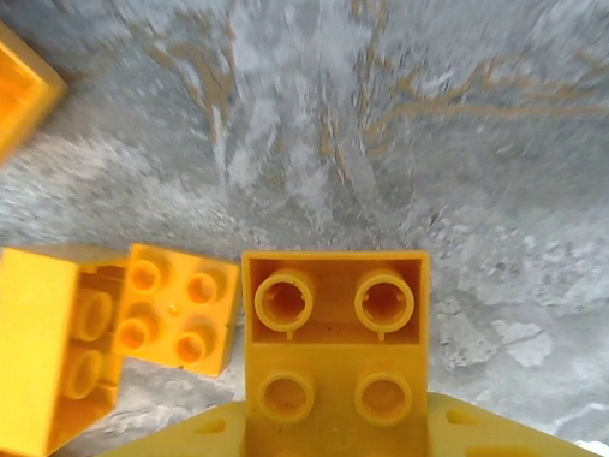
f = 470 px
Tell me if the orange studded plastic brick near <179, 306> is wider than 2 cm.
Options: No | Yes
Answer: Yes
What's the depth to the orange studded plastic brick near <179, 306>?
Options: 12.8 cm | 4.6 cm | 6.5 cm | 9.1 cm
Answer: 12.8 cm
